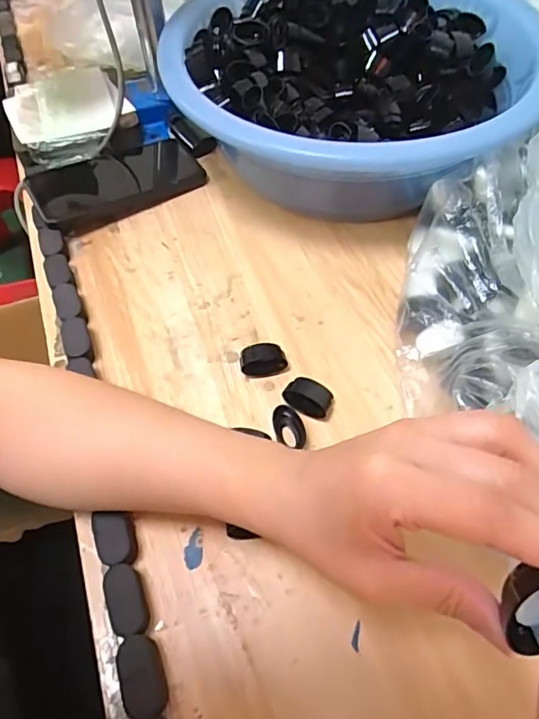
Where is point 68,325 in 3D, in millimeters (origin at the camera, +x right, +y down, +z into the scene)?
(-156, -26, 375)

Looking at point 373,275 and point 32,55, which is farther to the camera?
point 32,55

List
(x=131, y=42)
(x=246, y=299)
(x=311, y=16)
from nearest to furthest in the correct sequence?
(x=246, y=299), (x=311, y=16), (x=131, y=42)

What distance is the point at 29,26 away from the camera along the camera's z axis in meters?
0.68

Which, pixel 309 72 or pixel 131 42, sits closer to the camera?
pixel 309 72

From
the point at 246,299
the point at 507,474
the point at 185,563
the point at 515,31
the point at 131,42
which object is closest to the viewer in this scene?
the point at 507,474

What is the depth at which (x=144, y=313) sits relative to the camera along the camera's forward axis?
40.3 cm

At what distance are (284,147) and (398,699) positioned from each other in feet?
1.12

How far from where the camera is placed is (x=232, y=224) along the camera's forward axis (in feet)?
1.51

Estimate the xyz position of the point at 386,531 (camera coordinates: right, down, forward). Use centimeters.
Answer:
(4.3, 6.4, 18.3)

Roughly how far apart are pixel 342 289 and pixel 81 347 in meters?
0.22

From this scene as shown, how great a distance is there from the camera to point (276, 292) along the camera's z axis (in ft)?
1.36

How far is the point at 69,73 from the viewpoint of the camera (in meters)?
0.60

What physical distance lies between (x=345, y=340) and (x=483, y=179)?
0.16 metres

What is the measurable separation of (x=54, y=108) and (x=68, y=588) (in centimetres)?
46.9

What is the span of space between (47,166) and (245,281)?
0.24 meters

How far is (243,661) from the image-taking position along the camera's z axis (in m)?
0.27

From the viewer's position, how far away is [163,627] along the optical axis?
0.920ft

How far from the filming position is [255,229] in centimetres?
45.5

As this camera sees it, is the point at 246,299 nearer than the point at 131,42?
Yes

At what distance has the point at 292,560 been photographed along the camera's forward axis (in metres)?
0.30

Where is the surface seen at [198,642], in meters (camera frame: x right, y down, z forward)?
(-0.040, 0.158, 0.278)

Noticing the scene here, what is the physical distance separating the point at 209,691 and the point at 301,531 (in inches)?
4.88
